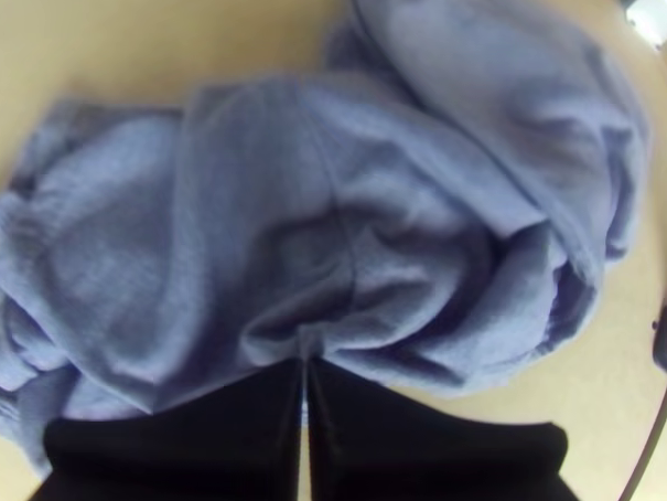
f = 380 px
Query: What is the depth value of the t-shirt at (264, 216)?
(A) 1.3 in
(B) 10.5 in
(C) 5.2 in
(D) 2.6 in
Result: (C) 5.2 in
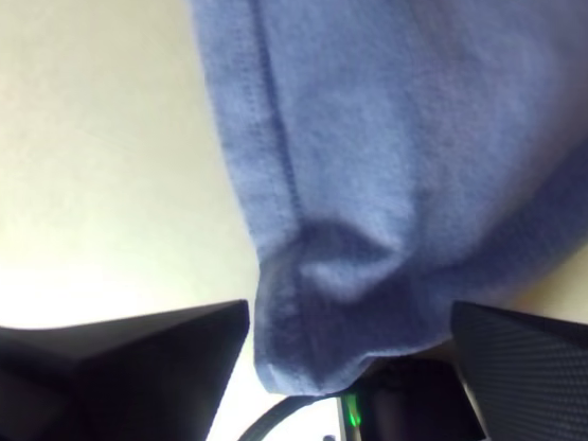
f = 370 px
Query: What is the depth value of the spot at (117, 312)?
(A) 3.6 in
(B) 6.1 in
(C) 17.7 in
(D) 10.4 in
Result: (B) 6.1 in
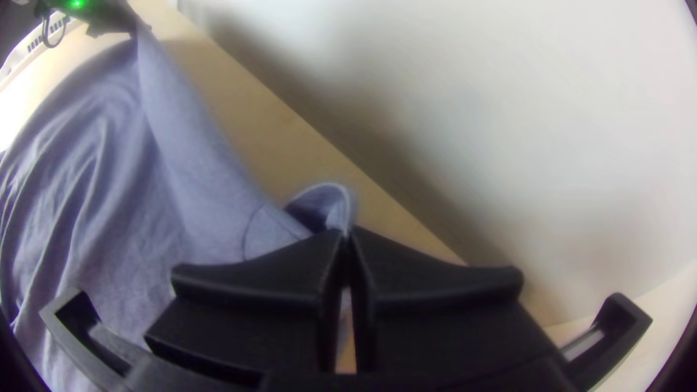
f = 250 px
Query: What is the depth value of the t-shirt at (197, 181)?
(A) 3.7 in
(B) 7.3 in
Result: (B) 7.3 in
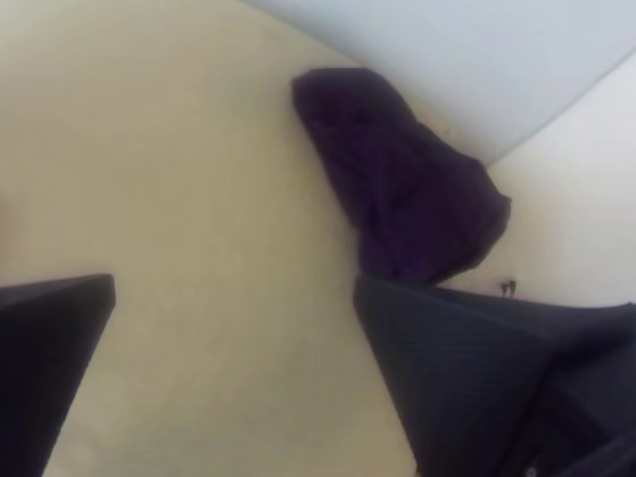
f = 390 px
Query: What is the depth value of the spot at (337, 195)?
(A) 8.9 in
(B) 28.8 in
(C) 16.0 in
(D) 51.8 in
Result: (C) 16.0 in
